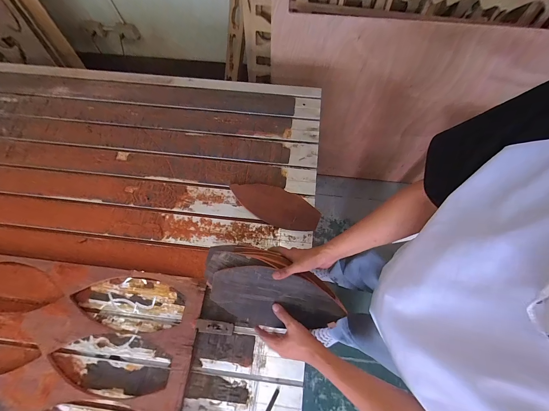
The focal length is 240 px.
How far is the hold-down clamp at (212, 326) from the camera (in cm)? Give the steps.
Endpoints: (195, 325), (233, 329)
Actual span ≈ 10.0 cm
Span in pixels = √((233 − 195)² + (329 − 325)²) = 38 px
Distance from the camera = focal length × actual span / span in pixels = 240 × 10.0 / 38 = 63.2 cm
